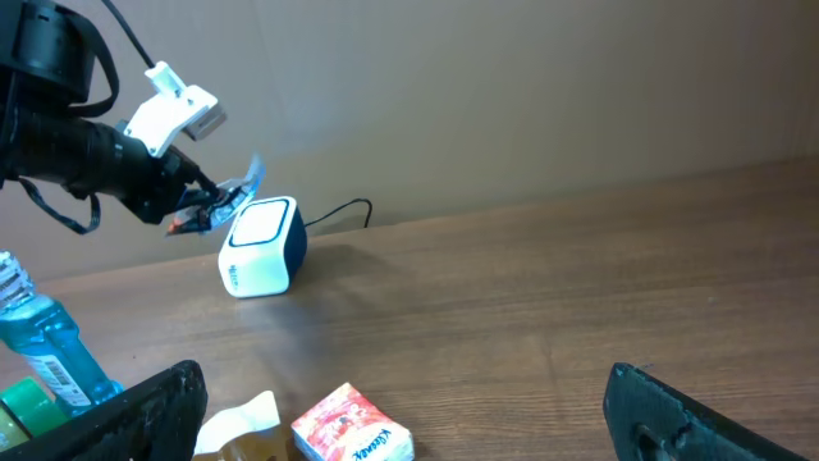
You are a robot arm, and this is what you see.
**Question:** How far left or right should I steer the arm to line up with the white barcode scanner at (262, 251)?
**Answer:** 17.6 cm to the left

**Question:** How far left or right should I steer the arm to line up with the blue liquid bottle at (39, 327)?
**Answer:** 27.5 cm to the left

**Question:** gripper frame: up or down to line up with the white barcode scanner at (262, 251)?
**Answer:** down

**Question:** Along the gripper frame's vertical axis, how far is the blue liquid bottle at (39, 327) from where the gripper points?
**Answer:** 12.3 cm down

